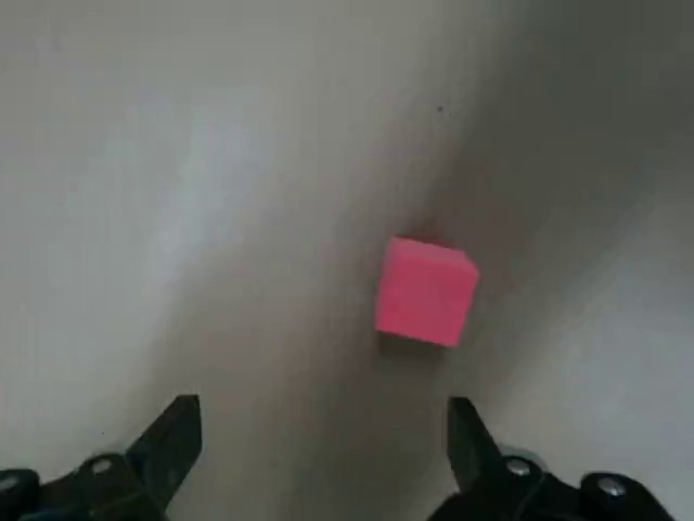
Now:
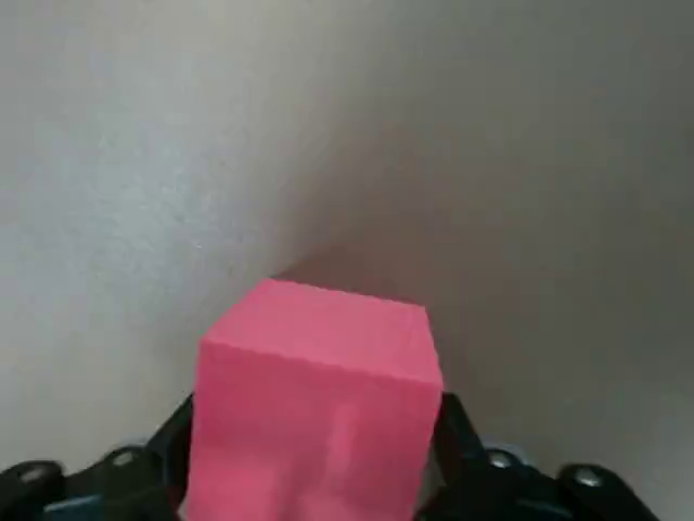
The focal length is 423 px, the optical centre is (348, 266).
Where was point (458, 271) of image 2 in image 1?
[472, 236]
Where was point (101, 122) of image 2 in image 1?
[313, 156]
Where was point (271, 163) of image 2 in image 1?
[393, 181]
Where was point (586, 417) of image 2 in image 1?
[524, 307]
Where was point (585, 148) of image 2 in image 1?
[531, 185]
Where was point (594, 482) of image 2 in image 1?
on the gripper
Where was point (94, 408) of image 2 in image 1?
[285, 295]
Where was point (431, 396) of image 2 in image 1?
[463, 280]
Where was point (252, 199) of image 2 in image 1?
[381, 197]
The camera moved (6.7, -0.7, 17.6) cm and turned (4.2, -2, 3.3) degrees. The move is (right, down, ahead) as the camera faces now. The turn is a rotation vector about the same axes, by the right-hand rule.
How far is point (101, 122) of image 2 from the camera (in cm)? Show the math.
Match in image 1: (313, 156)
Lens distortion: small
Without the rotation = (313, 156) rotated by (-4.2, 2, -3.3) degrees = (323, 190)
Shift in x = 323 − 101 = 222 px
Pixels from centre = 323 − 348 = -25 px
Depth = (focal length × move right − pixels from centre × move ahead) / shift = (423 × 6.7 − (-25) × 17.6) / 222 = (2834.1 − (-440)) / 222 = 3274.1 / 222 = 14.7 cm
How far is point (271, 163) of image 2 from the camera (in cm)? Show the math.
Match in image 1: (393, 181)
Lens distortion: small
Without the rotation = (393, 181) rotated by (-4.2, 2, -3.3) degrees = (403, 210)
Shift in x = 403 − 271 = 132 px
Pixels from centre = 403 − 348 = 55 px
Depth = (focal length × move right − pixels from centre × move ahead) / shift = (423 × 6.7 − 55 × 17.6) / 132 = (2834.1 − 968) / 132 = 1866.1 / 132 = 14.1 cm
